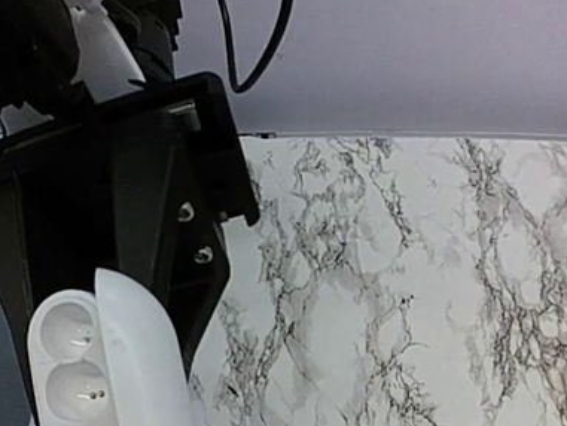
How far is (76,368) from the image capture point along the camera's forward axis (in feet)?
0.352

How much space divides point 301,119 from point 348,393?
0.413m

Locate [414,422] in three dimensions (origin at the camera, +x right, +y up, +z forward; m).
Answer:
(0.112, -0.174, 0.399)

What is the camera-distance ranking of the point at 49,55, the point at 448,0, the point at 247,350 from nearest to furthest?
the point at 49,55, the point at 247,350, the point at 448,0

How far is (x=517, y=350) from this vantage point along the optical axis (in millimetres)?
442

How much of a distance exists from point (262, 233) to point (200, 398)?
0.194 m

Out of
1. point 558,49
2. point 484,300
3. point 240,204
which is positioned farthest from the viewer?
point 558,49

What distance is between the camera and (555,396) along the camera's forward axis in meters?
0.406

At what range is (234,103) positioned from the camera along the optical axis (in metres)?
0.697

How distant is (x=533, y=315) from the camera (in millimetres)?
468

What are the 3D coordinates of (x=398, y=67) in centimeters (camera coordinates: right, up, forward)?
(15.4, 19.3, 65.7)

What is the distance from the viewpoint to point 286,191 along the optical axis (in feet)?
1.928

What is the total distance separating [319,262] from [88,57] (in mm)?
398

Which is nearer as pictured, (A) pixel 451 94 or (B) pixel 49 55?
(B) pixel 49 55

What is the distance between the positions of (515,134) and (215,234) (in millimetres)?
701

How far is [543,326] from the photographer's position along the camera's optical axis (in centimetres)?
45.7

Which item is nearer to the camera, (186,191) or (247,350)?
(186,191)

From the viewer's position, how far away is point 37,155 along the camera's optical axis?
0.145 m

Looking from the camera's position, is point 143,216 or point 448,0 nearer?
point 143,216

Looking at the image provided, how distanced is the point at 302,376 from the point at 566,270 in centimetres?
31.2

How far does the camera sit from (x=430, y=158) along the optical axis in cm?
62.7

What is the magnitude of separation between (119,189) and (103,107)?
3.6cm

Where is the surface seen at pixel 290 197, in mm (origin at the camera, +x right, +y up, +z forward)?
(8, 18, 583)
